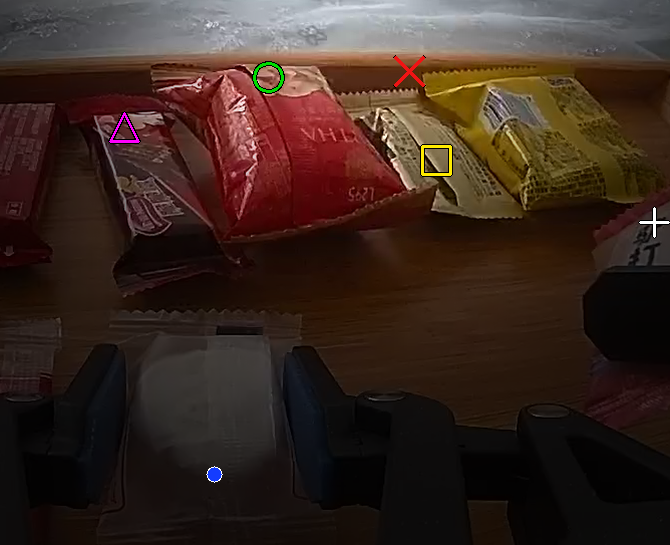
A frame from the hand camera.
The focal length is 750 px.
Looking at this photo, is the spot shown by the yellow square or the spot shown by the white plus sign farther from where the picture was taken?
the spot shown by the yellow square
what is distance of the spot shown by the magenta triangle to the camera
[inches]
9.2 inches
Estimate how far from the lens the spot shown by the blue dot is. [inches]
5.6 inches
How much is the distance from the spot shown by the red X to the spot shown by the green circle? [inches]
3.5 inches
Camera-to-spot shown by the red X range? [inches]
11.6 inches
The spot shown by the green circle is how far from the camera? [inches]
8.9 inches
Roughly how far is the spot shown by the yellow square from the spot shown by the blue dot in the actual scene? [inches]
5.5 inches
